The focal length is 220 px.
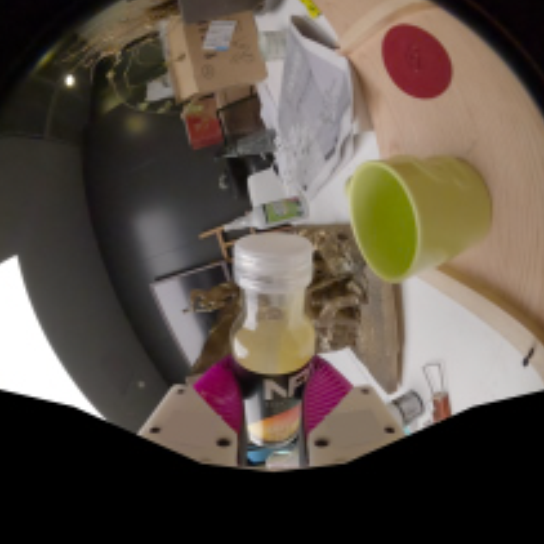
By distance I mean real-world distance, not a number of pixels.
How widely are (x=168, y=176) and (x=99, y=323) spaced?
5.687ft

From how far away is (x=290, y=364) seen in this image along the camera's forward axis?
0.350 feet

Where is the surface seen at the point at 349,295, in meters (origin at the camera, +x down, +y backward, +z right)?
(0.035, -0.318, 0.114)

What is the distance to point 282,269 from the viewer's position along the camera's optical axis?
0.092 m

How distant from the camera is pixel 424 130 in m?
0.134

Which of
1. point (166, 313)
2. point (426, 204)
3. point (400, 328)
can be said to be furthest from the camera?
point (166, 313)

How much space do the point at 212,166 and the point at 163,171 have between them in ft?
1.746

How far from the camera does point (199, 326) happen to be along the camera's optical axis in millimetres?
2432

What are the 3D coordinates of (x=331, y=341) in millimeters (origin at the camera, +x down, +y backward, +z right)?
(132, -401, 111)

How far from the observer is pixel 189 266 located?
7.469ft

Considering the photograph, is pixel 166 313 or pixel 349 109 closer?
pixel 349 109

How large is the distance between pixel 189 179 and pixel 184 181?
6.0 cm

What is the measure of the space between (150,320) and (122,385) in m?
0.903

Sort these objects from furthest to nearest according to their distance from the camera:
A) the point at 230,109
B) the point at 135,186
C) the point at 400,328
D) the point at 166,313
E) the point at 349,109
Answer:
the point at 166,313 > the point at 135,186 > the point at 230,109 > the point at 400,328 > the point at 349,109

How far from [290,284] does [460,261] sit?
0.170 meters

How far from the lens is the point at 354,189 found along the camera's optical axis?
146mm

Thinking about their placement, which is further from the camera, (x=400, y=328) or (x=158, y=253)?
(x=158, y=253)

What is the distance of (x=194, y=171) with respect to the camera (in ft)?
6.575

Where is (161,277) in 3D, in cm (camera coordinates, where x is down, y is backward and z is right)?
(6.1, -227.3, -122.1)

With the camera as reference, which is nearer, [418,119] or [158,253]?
[418,119]

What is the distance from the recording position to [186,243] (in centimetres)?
220.7

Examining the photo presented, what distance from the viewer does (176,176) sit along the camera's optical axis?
6.552 ft

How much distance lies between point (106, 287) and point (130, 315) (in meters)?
0.468
